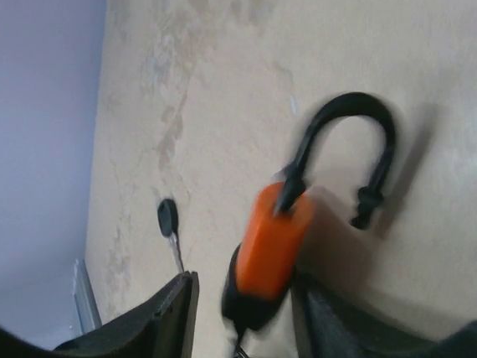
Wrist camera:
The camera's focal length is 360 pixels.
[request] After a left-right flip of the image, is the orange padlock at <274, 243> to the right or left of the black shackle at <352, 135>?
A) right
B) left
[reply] A)
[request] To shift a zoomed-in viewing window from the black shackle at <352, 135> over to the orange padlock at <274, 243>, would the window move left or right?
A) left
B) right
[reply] A)
